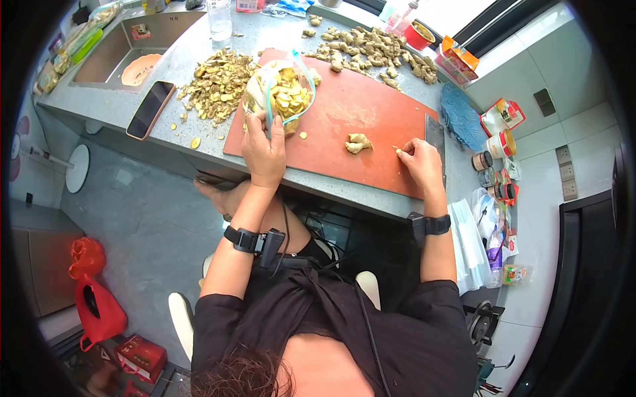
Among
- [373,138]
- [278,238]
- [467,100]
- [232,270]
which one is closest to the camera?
[232,270]

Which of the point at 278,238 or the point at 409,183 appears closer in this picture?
the point at 278,238

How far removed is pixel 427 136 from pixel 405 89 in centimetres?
17.1

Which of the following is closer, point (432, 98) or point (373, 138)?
point (373, 138)

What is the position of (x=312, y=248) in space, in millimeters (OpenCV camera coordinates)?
(-19, 160, 582)

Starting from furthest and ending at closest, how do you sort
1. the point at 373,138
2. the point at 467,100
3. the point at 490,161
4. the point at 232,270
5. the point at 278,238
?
the point at 467,100
the point at 490,161
the point at 373,138
the point at 278,238
the point at 232,270

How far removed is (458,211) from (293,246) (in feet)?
1.547

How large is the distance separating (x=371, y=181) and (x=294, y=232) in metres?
0.250

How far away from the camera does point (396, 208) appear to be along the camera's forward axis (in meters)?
0.432

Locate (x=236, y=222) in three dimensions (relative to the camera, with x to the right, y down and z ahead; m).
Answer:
(-0.134, 0.046, 0.311)

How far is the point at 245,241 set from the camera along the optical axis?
30.5cm

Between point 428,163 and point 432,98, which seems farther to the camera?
point 432,98

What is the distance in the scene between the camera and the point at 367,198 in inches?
16.43

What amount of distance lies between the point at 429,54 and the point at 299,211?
1.009 m

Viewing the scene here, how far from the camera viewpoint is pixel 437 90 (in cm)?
58.1

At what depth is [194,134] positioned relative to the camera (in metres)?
0.338

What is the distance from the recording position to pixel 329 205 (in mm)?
1079

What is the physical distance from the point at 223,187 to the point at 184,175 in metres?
0.342

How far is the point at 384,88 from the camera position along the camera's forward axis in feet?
1.566

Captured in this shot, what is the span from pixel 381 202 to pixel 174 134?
0.461 m

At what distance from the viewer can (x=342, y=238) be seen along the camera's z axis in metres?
1.170

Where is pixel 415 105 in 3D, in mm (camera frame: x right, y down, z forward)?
(280, -256, 502)

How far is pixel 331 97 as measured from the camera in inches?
16.59
